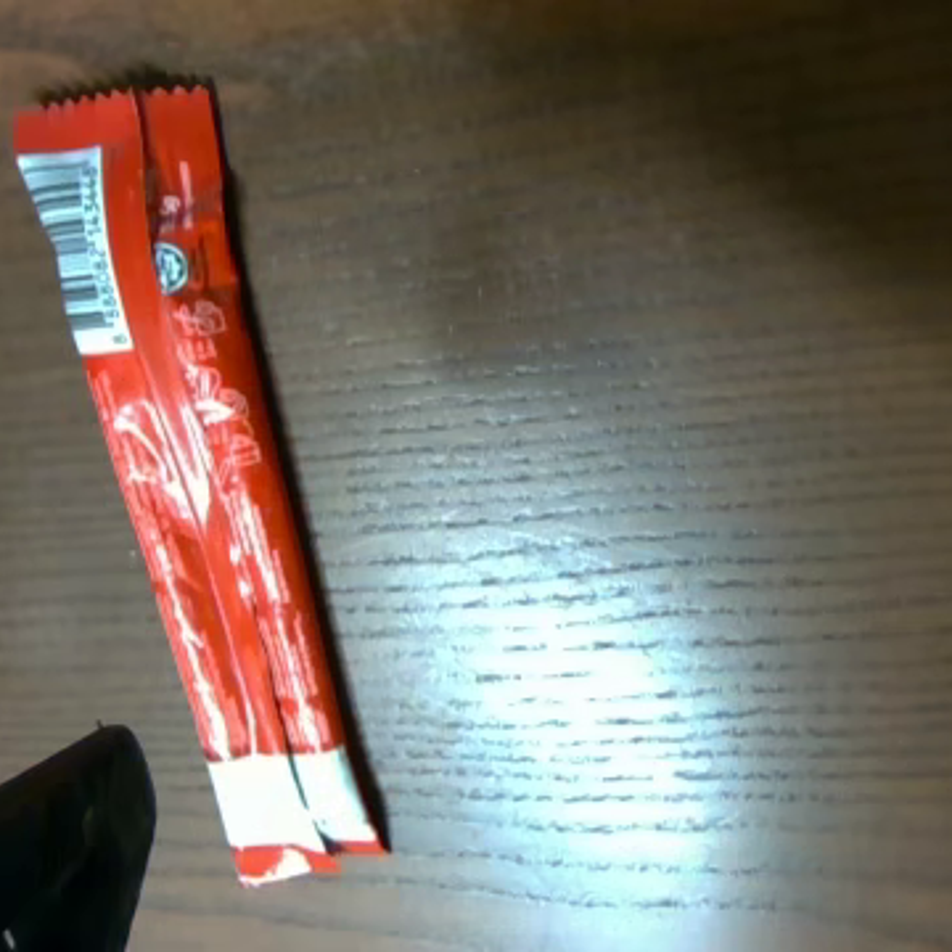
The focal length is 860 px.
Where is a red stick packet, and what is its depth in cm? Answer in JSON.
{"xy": [120, 154], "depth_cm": 13.6}
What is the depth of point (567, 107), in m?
0.134
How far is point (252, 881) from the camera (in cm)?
18.3
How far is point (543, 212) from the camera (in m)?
0.139
